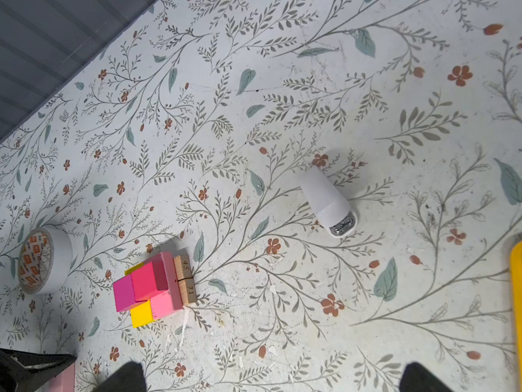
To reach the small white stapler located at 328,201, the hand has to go right.
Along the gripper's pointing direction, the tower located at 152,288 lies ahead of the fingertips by 0.14m.
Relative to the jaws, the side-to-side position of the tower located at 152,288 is 0.12m left.
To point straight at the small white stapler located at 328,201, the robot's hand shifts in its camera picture up.
